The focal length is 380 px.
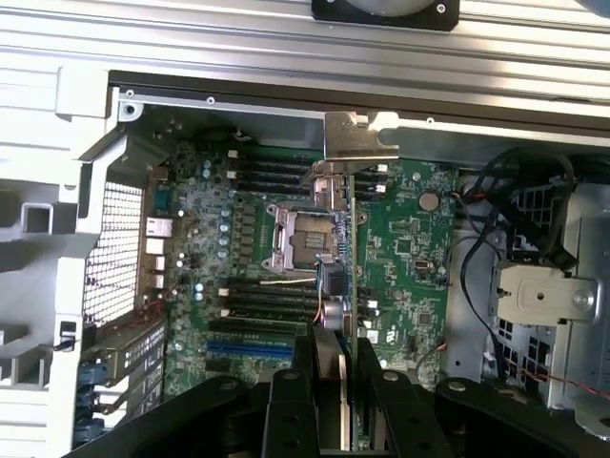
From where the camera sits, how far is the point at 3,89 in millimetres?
392

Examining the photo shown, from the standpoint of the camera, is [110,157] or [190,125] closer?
[110,157]

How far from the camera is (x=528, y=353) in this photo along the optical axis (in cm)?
34.3

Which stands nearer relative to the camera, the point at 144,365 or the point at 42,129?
the point at 144,365

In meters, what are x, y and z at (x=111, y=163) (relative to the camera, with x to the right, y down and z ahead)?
(-0.129, -0.046, 0.249)

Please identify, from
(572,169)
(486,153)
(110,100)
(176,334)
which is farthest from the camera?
(176,334)

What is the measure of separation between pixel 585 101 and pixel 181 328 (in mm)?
493

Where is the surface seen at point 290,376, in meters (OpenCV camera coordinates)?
(-0.005, 0.042, 0.111)

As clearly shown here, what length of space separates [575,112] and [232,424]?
46.5 centimetres

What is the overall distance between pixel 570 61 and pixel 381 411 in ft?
1.521

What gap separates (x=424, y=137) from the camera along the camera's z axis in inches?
10.70

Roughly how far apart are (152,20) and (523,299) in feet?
1.472

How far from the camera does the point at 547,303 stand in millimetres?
308

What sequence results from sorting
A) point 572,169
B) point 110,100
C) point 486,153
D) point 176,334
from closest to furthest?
point 110,100 → point 572,169 → point 486,153 → point 176,334

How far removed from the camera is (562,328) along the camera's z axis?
30.7 centimetres

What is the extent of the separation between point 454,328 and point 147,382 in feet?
1.014

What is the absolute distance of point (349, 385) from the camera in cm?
13.3

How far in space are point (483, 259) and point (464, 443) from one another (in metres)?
0.330

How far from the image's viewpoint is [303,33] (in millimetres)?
396

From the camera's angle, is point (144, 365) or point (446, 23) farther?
point (446, 23)

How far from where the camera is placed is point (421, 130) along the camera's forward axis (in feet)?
0.805

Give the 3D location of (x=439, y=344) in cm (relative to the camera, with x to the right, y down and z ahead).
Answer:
(14.0, 11.7, 39.1)

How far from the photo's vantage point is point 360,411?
0.130m
